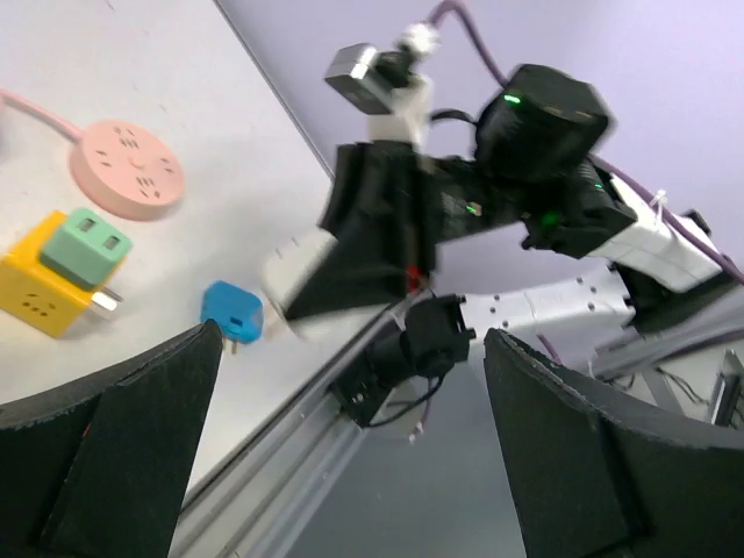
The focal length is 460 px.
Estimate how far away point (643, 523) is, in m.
0.065
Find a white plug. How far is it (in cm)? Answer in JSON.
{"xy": [305, 279], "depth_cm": 28.1}
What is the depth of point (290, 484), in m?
0.444
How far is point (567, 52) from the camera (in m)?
0.652
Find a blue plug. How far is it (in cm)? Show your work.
Pixel: (230, 316)
Opposite edges: (201, 300), (263, 325)
Size in pixels = √((263 − 201)² + (325 − 300)²) = 67 px
True size ≈ 6.9 cm
Distance = focal length × true size ÷ size in pixels = 460 × 6.9 ÷ 67 = 47.4 cm
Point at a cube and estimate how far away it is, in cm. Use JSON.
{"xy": [42, 288], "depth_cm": 30.5}
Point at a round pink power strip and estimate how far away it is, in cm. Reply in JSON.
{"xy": [126, 184], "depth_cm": 42.6}
